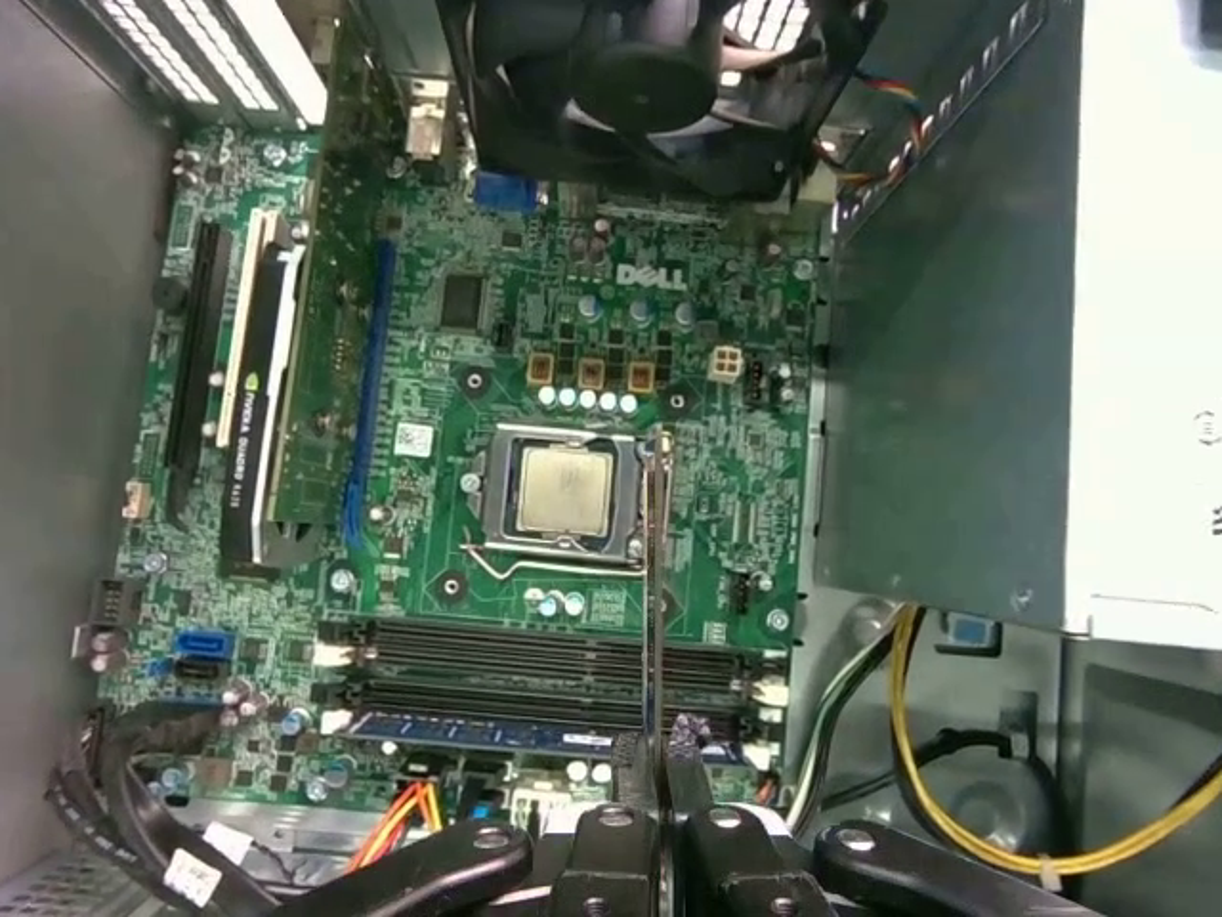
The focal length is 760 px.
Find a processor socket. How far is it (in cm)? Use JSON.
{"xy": [558, 495], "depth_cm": 27.1}
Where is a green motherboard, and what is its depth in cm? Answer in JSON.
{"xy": [569, 323], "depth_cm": 28.2}
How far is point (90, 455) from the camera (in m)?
0.257
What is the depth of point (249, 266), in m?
0.265
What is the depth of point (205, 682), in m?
0.260
